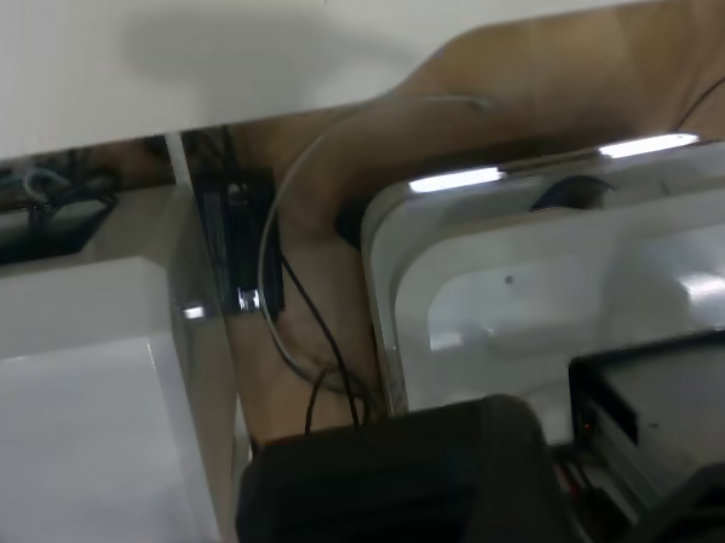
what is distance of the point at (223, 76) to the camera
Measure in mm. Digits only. 346
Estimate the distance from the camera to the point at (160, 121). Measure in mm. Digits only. 349
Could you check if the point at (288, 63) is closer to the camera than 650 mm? Yes.
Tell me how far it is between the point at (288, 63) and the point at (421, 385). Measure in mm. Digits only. 183
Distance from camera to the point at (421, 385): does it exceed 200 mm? Yes.
